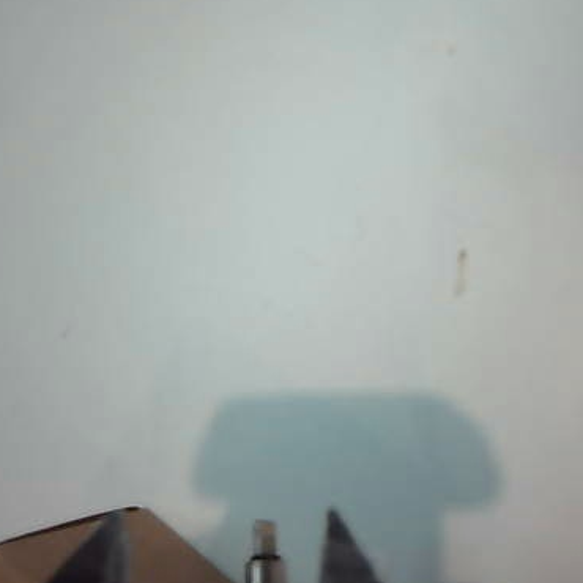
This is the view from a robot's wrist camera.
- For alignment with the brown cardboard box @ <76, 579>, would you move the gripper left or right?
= left
